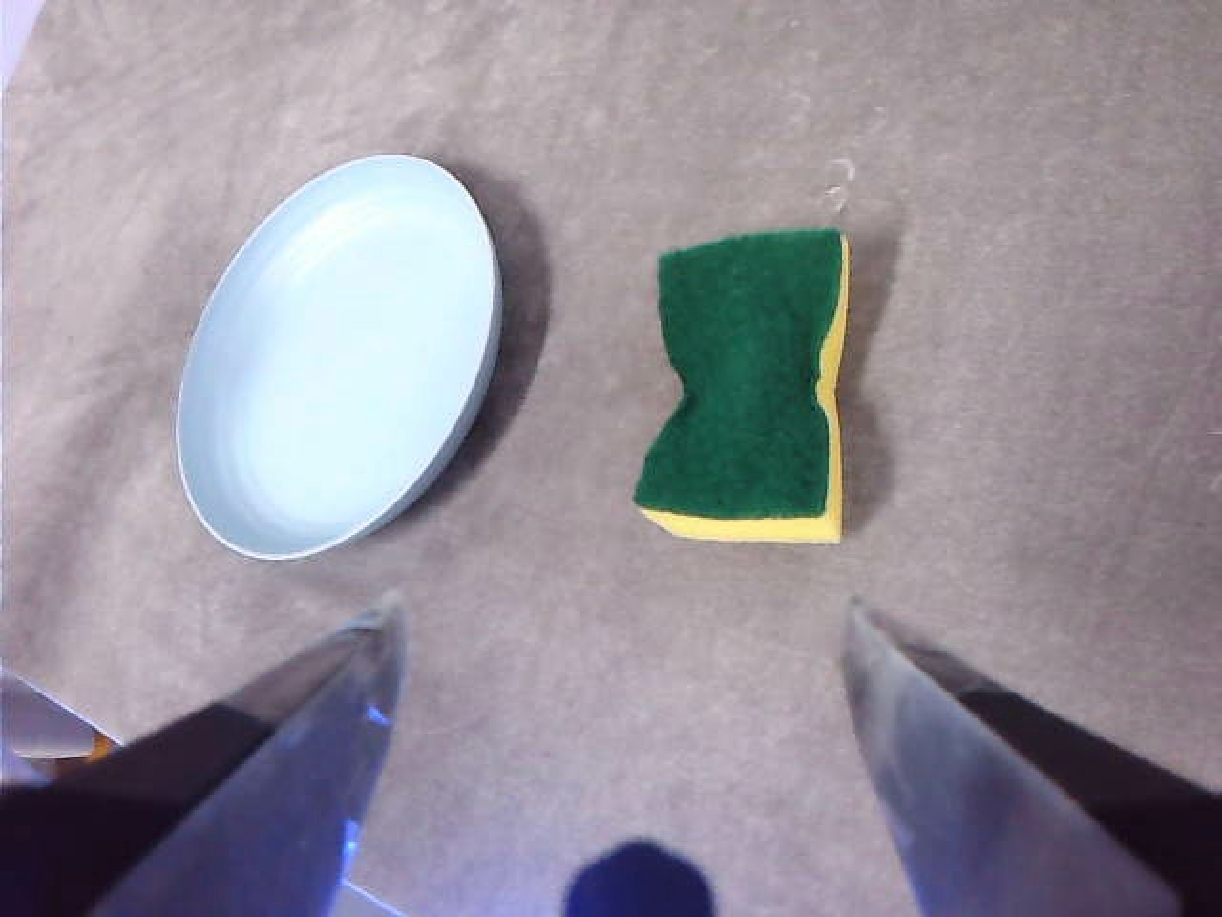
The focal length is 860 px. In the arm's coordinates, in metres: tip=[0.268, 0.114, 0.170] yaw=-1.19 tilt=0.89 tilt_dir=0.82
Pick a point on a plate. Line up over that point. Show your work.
Plate: pixel (340, 358)
Where the gripper would land: (860, 727)
Offset right in the picture ≈ -0.234 m
Offset up in the picture ≈ 0.180 m
Picture right, in the arm's axes = (cos(yaw), sin(yaw)) = (cos(-1.19), sin(-1.19)) = (0.372, -0.928)
Picture up, in the arm's axes = (-sin(yaw), cos(yaw)) = (0.928, 0.372)
Move = offset right * picture right + offset up * picture up = -0.234 * (0.372, -0.928) + 0.180 * (0.928, 0.372) = (0.080, 0.284) m
Goal = tip + move = (0.268, 0.114) + (0.080, 0.284) = (0.348, 0.398) m
Length of the move = sqrt(0.080^2 + 0.284^2) = 0.295 m
Already lined up (within 0.02 m)? 0.295 >= 0.02, so no
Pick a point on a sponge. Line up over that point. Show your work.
Sponge: pixel (745, 459)
Where the gripper would land: (860, 727)
Offset right in the picture ≈ -0.021 m
Offset up in the picture ≈ 0.079 m
Picture right, in the arm's axes = (cos(yaw), sin(yaw)) = (cos(-1.19), sin(-1.19)) = (0.372, -0.928)
Picture up, in the arm's axes = (-sin(yaw), cos(yaw)) = (0.928, 0.372)
Move = offset right * picture right + offset up * picture up = -0.021 * (0.372, -0.928) + 0.079 * (0.928, 0.372) = (0.066, 0.049) m
Goal = tip + move = (0.268, 0.114) + (0.066, 0.049) = (0.334, 0.163) m
Length of the move = sqrt(0.066^2 + 0.049^2) = 0.082 m
Already lined up (within 0.02 m)? 0.082 >= 0.02, so no
